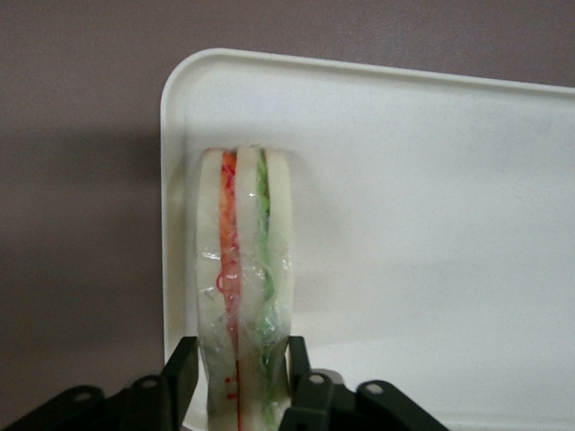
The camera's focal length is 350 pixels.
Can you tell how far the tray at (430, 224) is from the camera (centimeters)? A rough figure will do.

Maybe 24 cm.

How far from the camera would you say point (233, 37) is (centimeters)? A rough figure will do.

Roughly 20 cm from the viewpoint.

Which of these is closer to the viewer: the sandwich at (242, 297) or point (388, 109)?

It looks like the sandwich at (242, 297) is nearer.

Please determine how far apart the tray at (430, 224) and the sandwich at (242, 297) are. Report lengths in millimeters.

150 mm

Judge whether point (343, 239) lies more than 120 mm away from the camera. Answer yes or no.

Yes.

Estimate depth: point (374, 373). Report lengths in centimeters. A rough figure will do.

I'd say 27 cm.

